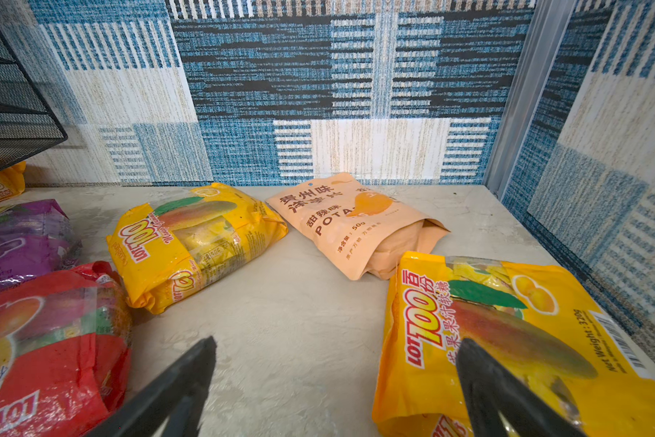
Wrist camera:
Sorting the image centre and the red packet at (54, 352) by x ascending, which comes first, the centre or the object? Format: JSON
Answer: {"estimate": "the object"}
Which way would a fan aimed from the pale orange packet at (353, 223) at the red packet at (54, 352) push the air, right or left as seen by the camera? Format: JSON
Answer: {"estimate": "left"}
Making a collage where they overlap and the real depth order is kept, which of the red packet at (54, 352) or the pale orange packet at (353, 223) goes behind? Format: JSON
Answer: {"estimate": "the pale orange packet"}
